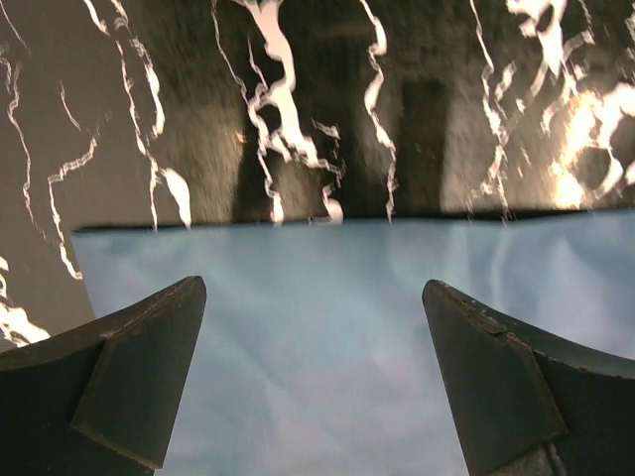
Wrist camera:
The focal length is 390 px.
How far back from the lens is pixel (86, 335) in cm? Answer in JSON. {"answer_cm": 8.9}
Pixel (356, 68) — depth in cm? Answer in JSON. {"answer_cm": 14.8}
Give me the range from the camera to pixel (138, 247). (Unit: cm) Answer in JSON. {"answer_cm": 18.5}
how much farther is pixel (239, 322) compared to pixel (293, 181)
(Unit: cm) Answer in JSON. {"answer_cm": 3.3}
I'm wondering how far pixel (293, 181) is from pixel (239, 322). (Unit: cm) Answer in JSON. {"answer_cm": 8.1}
